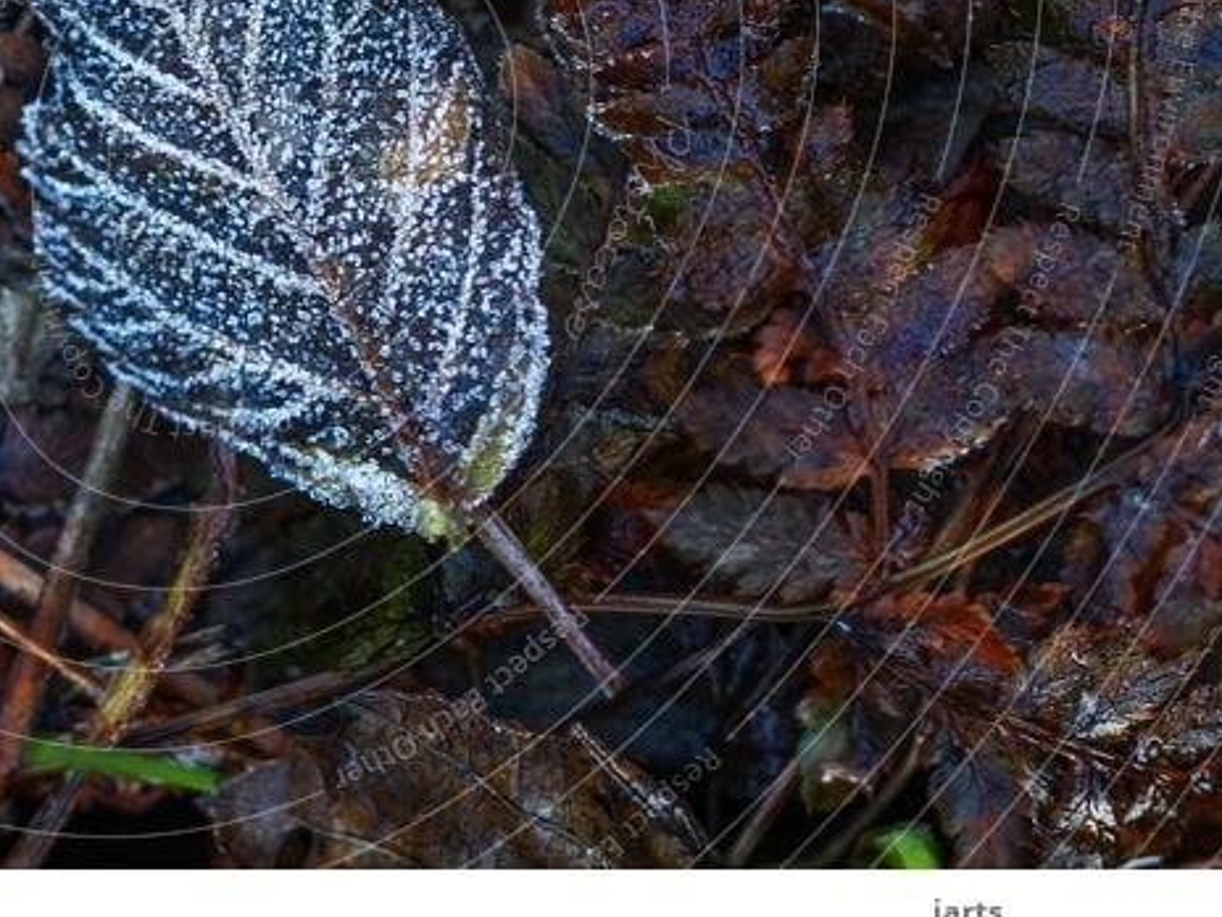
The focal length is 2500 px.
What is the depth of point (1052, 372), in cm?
19.9
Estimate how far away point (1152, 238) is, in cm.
19.9
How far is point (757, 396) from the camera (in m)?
0.20
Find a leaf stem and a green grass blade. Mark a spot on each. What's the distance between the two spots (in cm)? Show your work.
Leaf stem: at (546, 599), depth ≈ 19.9 cm
Green grass blade: at (119, 765), depth ≈ 20.0 cm
Difference in the image plane ≈ 3.7 cm
Depth difference = 20.0 - 19.9 = 0.1 cm
Straight-line distance = sqrt(difference in the image plane^2 + depth difference^2) = sqrt(3.7^2 + 0.1^2) = 3.7 cm
